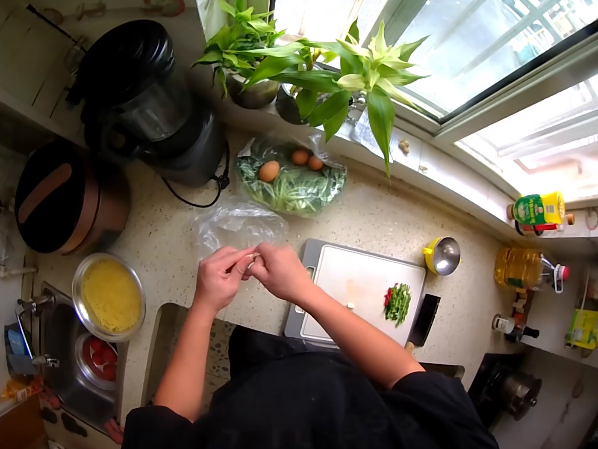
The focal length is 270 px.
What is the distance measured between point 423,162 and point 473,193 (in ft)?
0.710

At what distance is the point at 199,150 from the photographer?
525mm

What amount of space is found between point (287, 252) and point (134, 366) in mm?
659

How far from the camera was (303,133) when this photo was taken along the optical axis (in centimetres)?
64.7

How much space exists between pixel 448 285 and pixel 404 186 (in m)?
0.394

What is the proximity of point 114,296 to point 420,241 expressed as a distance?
3.120ft

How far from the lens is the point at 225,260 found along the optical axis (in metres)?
0.437

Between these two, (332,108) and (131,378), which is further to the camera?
(131,378)

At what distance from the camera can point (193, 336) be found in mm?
393

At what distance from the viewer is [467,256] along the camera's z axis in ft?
2.725

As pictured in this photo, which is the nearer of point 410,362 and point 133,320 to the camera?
point 410,362

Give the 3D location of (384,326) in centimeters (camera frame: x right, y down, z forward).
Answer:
(27.3, 31.3, 75.3)

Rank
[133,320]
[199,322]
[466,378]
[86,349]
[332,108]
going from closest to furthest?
[332,108]
[199,322]
[133,320]
[86,349]
[466,378]

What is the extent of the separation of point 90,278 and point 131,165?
1.202 ft

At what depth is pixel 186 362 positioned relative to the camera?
0.374 meters

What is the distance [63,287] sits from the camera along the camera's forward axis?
606 millimetres

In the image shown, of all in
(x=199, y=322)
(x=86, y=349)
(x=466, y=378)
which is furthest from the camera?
(x=466, y=378)

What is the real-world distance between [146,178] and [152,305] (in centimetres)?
38.3

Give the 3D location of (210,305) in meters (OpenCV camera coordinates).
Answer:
(-0.147, 0.137, 0.414)

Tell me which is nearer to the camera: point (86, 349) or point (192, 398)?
point (192, 398)

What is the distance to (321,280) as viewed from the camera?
72.6cm

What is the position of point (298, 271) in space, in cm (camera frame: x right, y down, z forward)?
(0.0, 7.9, 44.0)

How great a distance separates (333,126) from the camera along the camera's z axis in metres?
0.437
